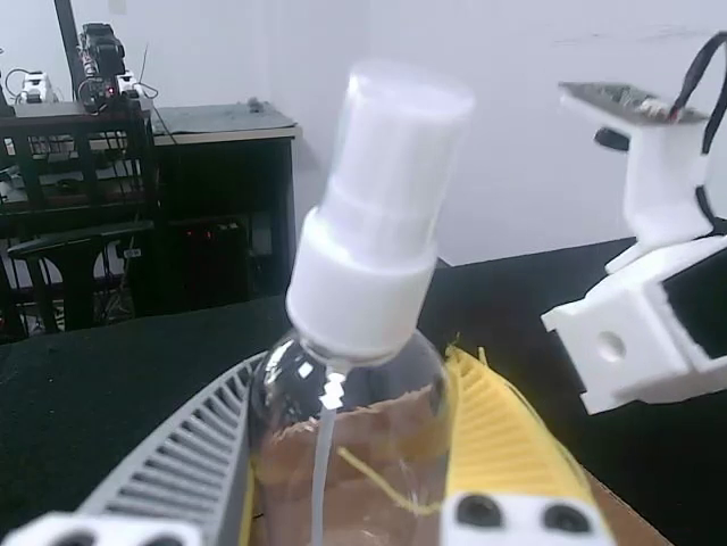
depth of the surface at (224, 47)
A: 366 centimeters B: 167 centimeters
B
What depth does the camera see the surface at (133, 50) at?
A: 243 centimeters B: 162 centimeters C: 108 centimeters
B
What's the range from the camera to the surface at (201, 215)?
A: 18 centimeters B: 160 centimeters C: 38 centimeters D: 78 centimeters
B
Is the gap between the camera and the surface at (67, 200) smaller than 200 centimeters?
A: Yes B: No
A
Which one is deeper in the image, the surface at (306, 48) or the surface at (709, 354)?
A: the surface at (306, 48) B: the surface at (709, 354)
A
